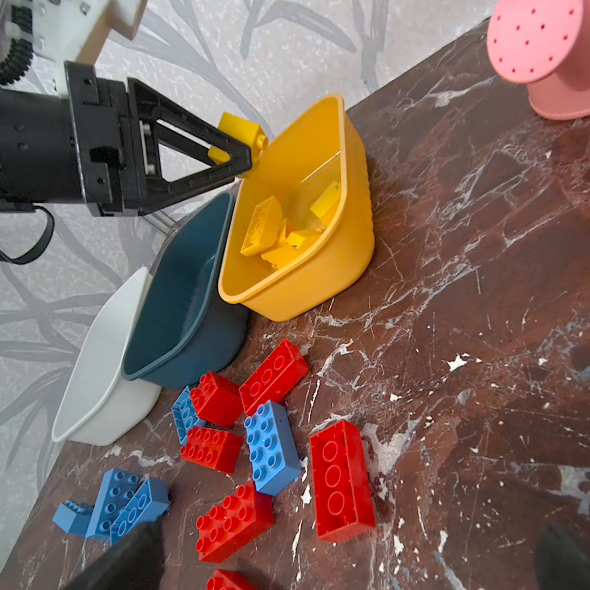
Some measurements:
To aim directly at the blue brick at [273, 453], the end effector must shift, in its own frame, down.
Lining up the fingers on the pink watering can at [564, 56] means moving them 0.104 m to the right and 0.112 m up.
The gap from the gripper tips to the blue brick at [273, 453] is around 0.211 m.
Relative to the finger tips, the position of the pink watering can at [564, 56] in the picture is higher.
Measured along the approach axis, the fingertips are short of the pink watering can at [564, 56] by 0.144 m.
